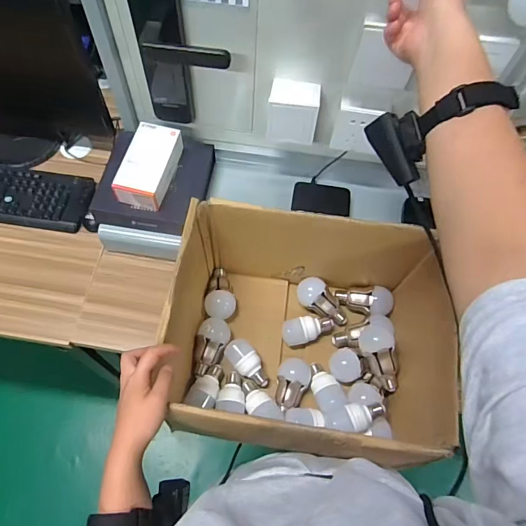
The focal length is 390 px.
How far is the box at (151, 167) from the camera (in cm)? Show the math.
Endpoints: (170, 127), (133, 208)
True span: about 17.0 cm
Apparent span = sqrt((170 - 133)^2 + (208 - 127)^2) = 89 px
Distance = focal length * true span / apparent span = 390 * 17.0 / 89 = 74.5 cm
